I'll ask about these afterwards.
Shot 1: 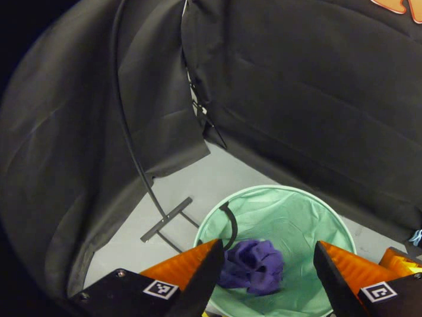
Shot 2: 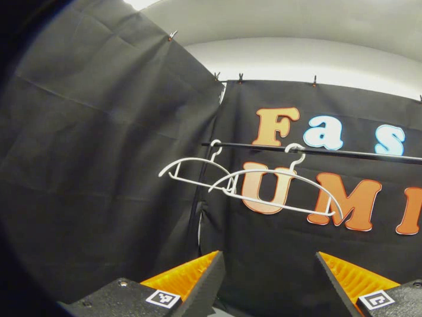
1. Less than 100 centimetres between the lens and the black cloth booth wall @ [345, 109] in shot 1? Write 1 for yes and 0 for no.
1
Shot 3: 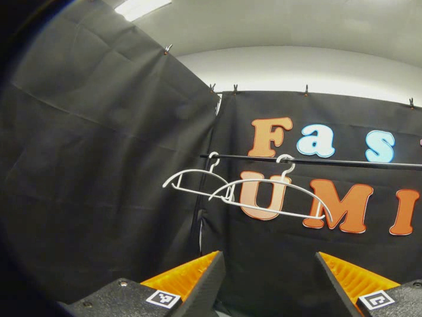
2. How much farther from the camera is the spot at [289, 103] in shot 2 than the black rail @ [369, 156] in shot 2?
57.8 centimetres
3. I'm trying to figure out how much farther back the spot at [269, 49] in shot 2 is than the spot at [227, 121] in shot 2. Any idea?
68.7 centimetres
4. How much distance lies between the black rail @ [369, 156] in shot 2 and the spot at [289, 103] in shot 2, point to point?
66.9 centimetres
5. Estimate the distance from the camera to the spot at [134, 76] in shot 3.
71.6 centimetres
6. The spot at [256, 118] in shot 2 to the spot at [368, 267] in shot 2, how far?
104.9 centimetres
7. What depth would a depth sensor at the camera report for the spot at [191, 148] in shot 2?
100.4 centimetres
